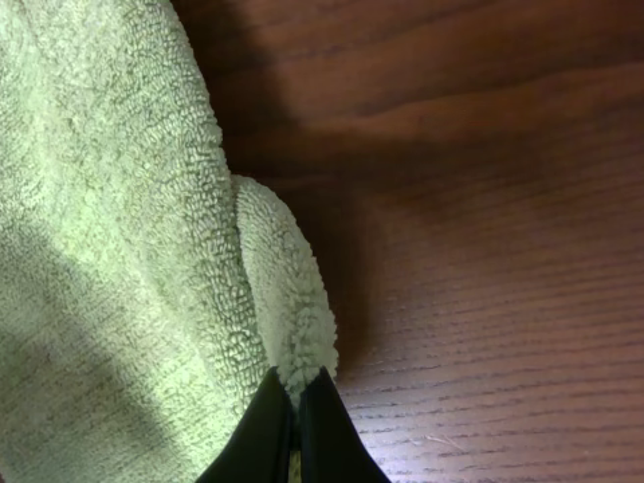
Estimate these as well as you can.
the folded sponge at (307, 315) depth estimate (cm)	can't see any folded sponge
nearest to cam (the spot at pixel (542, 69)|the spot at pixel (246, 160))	spot at pixel (542, 69)
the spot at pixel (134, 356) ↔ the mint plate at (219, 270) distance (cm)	not in this picture
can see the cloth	yes
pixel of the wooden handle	not in frame
